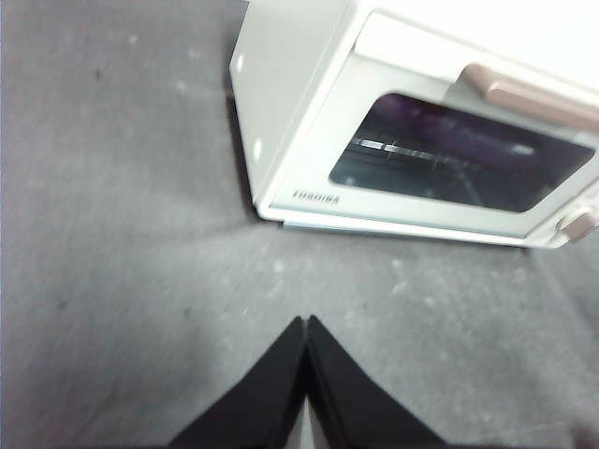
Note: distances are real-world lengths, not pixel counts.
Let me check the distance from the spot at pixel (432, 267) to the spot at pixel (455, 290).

3.0 cm

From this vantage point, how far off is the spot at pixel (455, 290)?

42.1 cm

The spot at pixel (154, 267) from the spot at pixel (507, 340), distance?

32.5 cm

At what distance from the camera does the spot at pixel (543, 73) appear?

27.6 cm

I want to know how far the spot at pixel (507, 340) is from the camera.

40.5 cm

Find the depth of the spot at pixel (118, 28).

47.2 cm

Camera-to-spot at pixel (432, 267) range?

42.8 cm

